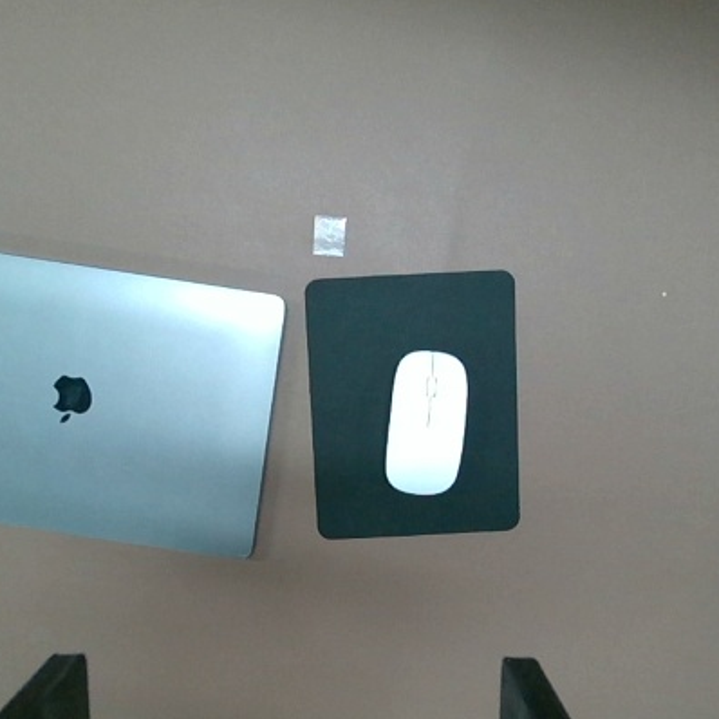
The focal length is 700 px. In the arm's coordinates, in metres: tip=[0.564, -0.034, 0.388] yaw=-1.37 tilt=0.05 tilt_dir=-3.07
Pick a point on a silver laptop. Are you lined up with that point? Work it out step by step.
Silver laptop: pixel (74, 400)
Where the gripper would land: (330, 417)
Error right in the picture: about -0.198 m
Error up in the picture: about 0.020 m
Picture right, in the arm's axes = (cos(yaw), sin(yaw)) = (cos(-1.37), sin(-1.37)) = (0.199, -0.980)
Picture up, in the arm's axes = (-sin(yaw), cos(yaw)) = (0.980, 0.199)
Move = error right * picture right + error up * picture up = -0.198 * (0.199, -0.980) + 0.020 * (0.980, 0.199) = (-0.020, 0.198) m
Goal = tip + move = (0.564, -0.034) + (-0.020, 0.198) = (0.544, 0.164) m
Distance to move = sqrt((-0.020)^2 + 0.198^2) = 0.199 m
Lined up (within 0.02 m)? 0.199 >= 0.02, so no
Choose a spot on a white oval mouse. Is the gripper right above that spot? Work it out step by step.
White oval mouse: pixel (429, 396)
Where the gripper would land: (330, 417)
Error right in the picture: about 0.079 m
Error up in the picture: about 0.016 m
Picture right, in the arm's axes = (cos(yaw), sin(yaw)) = (cos(-1.37), sin(-1.37)) = (0.199, -0.980)
Picture up, in the arm's axes = (-sin(yaw), cos(yaw)) = (0.980, 0.199)
Move = error right * picture right + error up * picture up = 0.079 * (0.199, -0.980) + 0.016 * (0.980, 0.199) = (0.031, -0.074) m
Goal = tip + move = (0.564, -0.034) + (0.031, -0.074) = (0.595, -0.108) m
Distance to move = sqrt(0.031^2 + (-0.074)^2) = 0.080 m
Lined up (within 0.02 m)? 0.080 >= 0.02, so no
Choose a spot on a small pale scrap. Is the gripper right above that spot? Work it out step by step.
Small pale scrap: pixel (327, 228)
Where the gripper would land: (330, 417)
Error right in the picture: about 0.001 m
Error up in the picture: about 0.148 m
Picture right, in the arm's axes = (cos(yaw), sin(yaw)) = (cos(-1.37), sin(-1.37)) = (0.199, -0.980)
Picture up, in the arm's axes = (-sin(yaw), cos(yaw)) = (0.980, 0.199)
Move = error right * picture right + error up * picture up = 0.001 * (0.199, -0.980) + 0.148 * (0.980, 0.199) = (0.145, 0.028) m
Goal = tip + move = (0.564, -0.034) + (0.145, 0.028) = (0.709, -0.006) m
Distance to move = sqrt(0.145^2 + 0.028^2) = 0.148 m
Lined up (within 0.02 m)? 0.148 >= 0.02, so no
